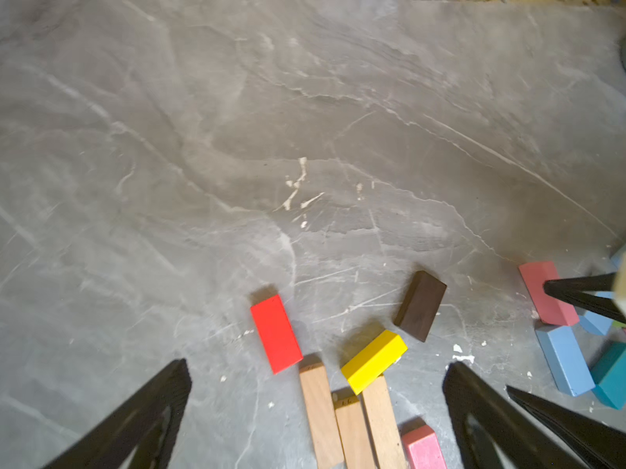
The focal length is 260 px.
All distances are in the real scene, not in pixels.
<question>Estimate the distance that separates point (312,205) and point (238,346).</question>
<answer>About 5.9 inches</answer>
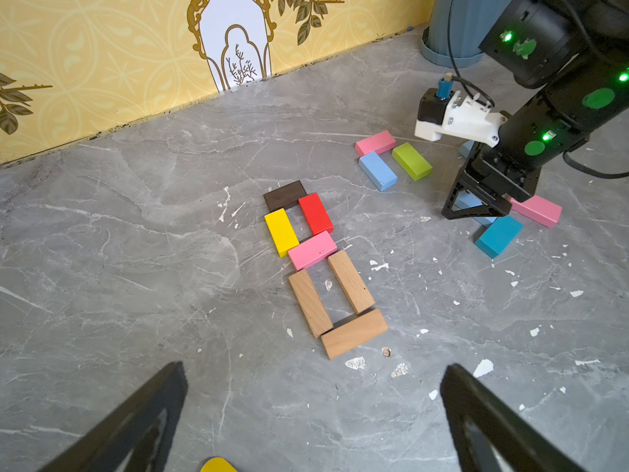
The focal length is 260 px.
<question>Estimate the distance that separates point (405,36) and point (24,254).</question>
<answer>About 31.4 inches</answer>
